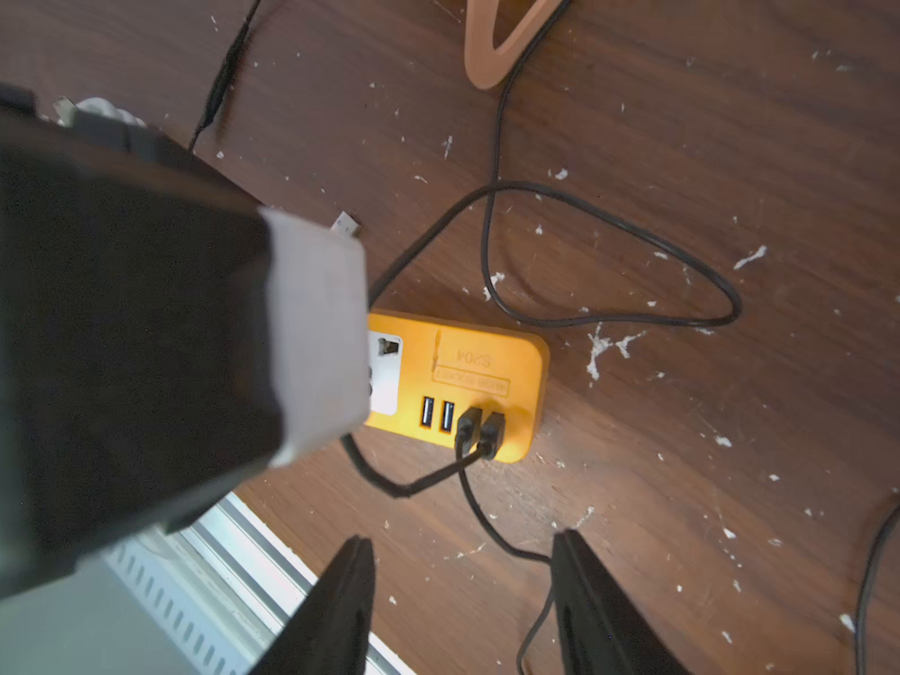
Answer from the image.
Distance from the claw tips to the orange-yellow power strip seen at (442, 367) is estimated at 7.8 cm.
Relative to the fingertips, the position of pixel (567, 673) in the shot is lower.
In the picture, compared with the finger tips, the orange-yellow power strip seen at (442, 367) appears higher.
